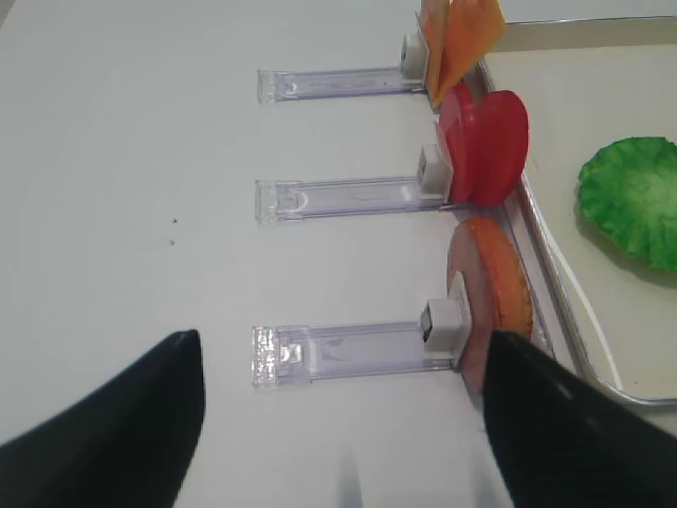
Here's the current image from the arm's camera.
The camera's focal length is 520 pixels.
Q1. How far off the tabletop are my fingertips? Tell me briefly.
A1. I'd estimate 201 millimetres.

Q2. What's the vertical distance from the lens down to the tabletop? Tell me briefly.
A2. It's 315 millimetres up.

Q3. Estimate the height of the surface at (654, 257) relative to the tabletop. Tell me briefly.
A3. Its height is 17 millimetres.

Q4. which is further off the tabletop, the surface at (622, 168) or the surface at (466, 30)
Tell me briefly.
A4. It's the surface at (466, 30).

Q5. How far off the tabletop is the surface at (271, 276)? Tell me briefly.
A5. It's 0 millimetres up.

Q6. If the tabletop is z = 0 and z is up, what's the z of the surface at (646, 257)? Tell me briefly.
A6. It's 17 millimetres up.

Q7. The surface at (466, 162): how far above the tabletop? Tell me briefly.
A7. It's 58 millimetres up.

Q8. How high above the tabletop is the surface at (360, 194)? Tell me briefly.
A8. It's 0 millimetres up.

